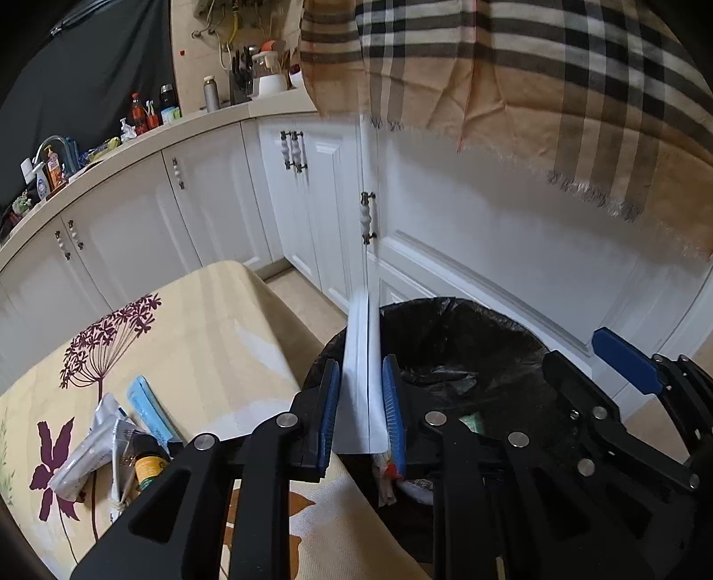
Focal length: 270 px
the spot at pixel (458, 408) depth from viewpoint: 30.9 cm
camera-nearest of the spot at pixel (387, 280) and the spot at pixel (307, 447): the spot at pixel (307, 447)
the spot at pixel (579, 192) camera depth: 18.1 cm
